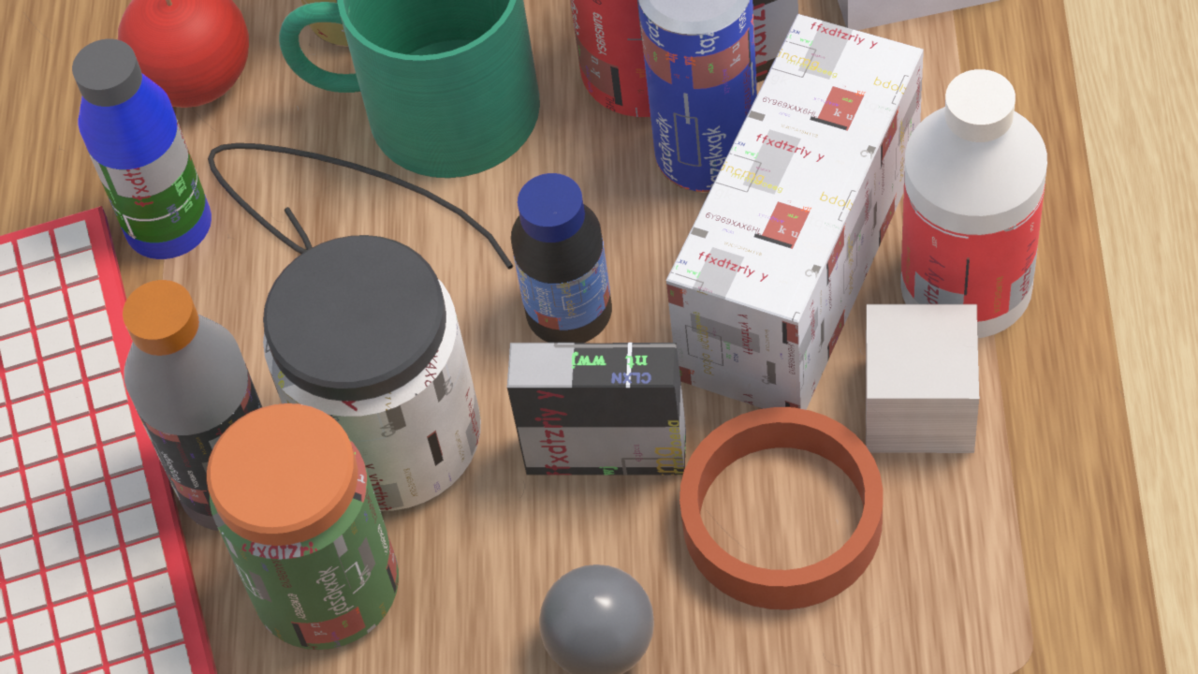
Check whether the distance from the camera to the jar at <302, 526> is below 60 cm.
No
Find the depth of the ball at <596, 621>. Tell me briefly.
It's roughly 108.3 cm from the lens.
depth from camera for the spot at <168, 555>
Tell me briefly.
Depth: 115.8 cm.
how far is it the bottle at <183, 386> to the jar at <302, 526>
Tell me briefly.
approx 8.7 cm
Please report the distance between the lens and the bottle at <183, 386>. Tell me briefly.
107.8 cm.
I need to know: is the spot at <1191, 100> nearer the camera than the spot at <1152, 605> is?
No
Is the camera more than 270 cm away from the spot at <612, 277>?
No
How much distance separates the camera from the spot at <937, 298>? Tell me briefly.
Estimated at 117.7 cm.
